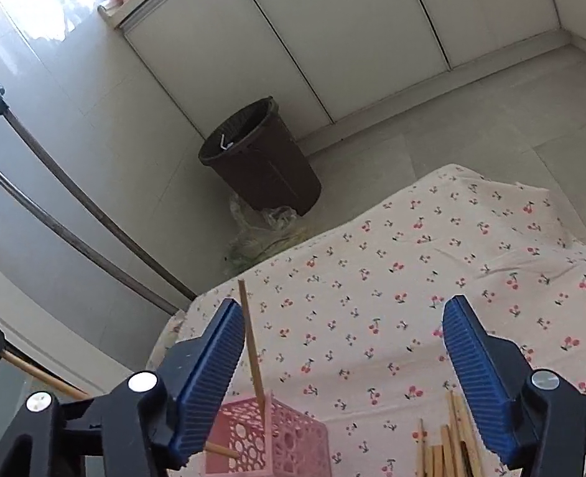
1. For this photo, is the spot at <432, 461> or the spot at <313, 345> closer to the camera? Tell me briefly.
The spot at <432, 461>.
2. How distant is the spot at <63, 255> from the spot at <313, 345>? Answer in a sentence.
It comes to 52.9 centimeters.
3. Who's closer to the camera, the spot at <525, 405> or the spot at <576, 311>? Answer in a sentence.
The spot at <525, 405> is the nearer one.
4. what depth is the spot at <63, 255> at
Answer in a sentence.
The depth is 65.2 centimeters.
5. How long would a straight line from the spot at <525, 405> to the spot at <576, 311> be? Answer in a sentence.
They're about 29.6 centimeters apart.
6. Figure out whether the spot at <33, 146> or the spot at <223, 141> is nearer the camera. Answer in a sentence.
The spot at <33, 146> is in front.
